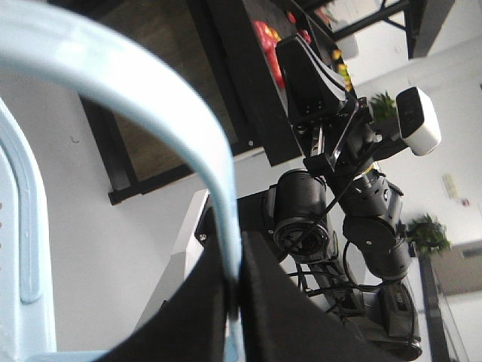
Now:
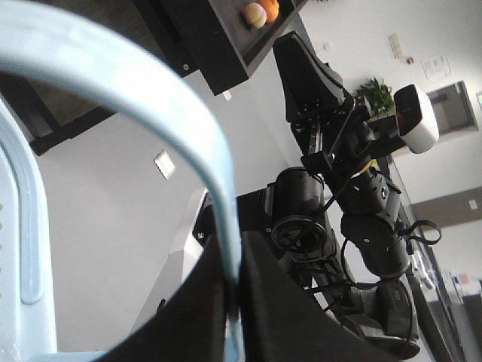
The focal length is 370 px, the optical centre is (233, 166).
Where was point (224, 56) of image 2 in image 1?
[285, 135]
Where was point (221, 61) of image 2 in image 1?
[281, 138]
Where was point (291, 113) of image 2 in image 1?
moved
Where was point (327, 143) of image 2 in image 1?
moved
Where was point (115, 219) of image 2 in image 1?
[158, 279]
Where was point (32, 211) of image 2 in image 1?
moved
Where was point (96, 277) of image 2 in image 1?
[130, 328]
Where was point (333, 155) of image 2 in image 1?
moved
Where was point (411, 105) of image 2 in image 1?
moved
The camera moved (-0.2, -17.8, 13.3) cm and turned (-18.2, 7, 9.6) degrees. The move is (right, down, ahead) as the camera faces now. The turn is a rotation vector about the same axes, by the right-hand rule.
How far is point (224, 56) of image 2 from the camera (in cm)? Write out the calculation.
Match in image 1: (285, 135)
Lens distortion: small
Without the rotation = (285, 135) rotated by (18.2, -7, -9.6) degrees = (225, 5)
Shift in y = 5 - 56 = -51 px
Pixels from centre = 5 - 166 = -161 px
Depth = (focal length × move down - pixels from centre × move ahead) / shift = (370 × (-17.8) - (-161) × 13.3) / (-51) = (-6586 - (-2141.3)) / (-51) = -4444.7 / (-51) = 87.2 cm
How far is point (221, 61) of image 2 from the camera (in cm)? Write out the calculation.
Match in image 1: (281, 138)
Lens distortion: small
Without the rotation = (281, 138) rotated by (18.2, -7, -9.6) degrees = (221, 9)
Shift in y = 9 - 61 = -52 px
Pixels from centre = 9 - 166 = -157 px
Depth = (focal length × move down - pixels from centre × move ahead) / shift = (370 × (-17.8) - (-157) × 13.3) / (-52) = (-6586 - (-2088.1)) / (-52) = -4497.9 / (-52) = 86.5 cm
